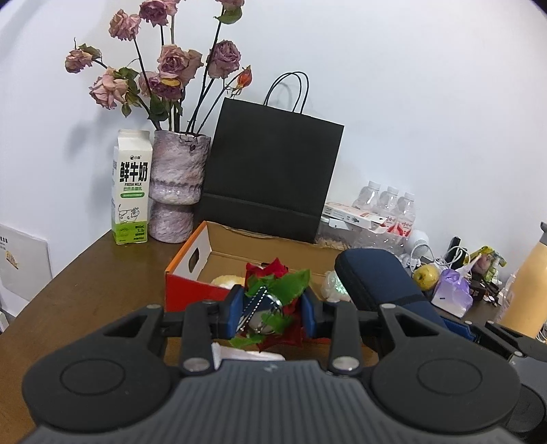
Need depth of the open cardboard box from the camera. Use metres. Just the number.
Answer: 0.398
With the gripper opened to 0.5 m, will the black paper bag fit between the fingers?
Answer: yes
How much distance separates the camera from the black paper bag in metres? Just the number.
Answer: 0.507
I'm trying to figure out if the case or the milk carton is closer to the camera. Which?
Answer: case
